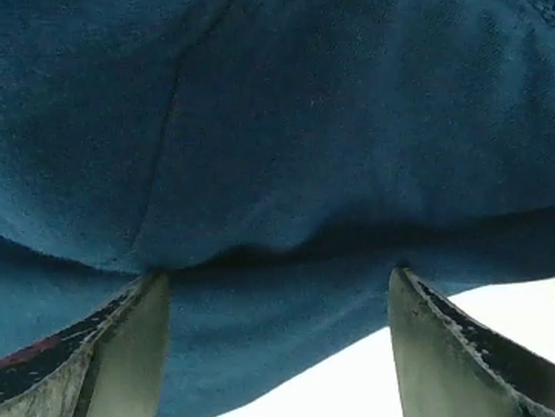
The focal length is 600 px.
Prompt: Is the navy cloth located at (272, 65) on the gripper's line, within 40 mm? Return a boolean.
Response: False

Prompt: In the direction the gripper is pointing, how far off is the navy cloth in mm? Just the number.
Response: 14

